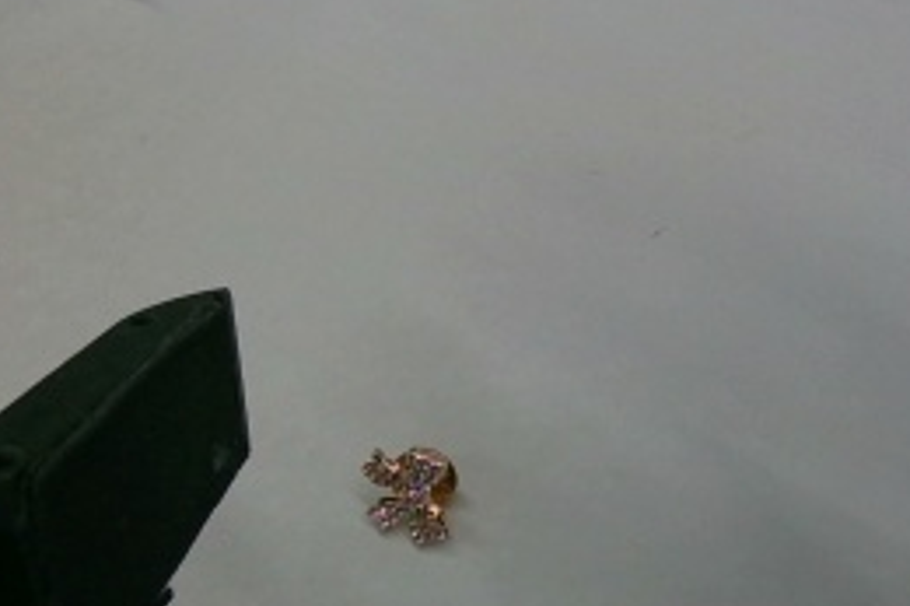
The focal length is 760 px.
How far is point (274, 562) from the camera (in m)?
0.12
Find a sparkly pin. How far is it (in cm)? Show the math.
Position in the image: (418, 474)
Opposite edges: (411, 450), (411, 537)
Apparent size = 537 - 450 = 87 px
True size ~ 1.4 cm
Depth = focal length * true size / apparent size = 760 * 1.4 / 87 = 12.2 cm
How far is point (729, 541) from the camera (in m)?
0.12
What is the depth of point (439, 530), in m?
0.12
